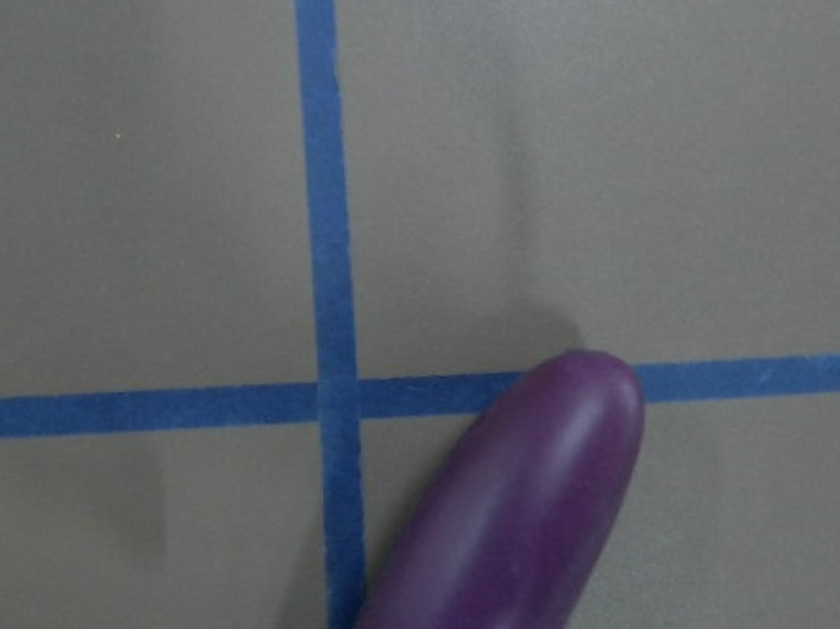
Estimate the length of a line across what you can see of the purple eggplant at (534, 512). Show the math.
Actual span ~ 3.9 cm
Edge pixels: (434, 470), (605, 543)
Apparent span = sqrt((605 - 434)**2 + (543 - 470)**2) = 186 px
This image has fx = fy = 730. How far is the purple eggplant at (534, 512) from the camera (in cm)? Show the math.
Depth = focal length * actual span / apparent span = 730 * 3.9 / 186 = 15.3 cm
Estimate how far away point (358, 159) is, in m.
0.184
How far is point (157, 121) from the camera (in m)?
0.183
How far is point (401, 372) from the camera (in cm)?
18.3
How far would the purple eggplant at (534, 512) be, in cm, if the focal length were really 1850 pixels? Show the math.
Depth = focal length * actual span / apparent span = 1850 * 3.9 / 186 = 38.8 cm
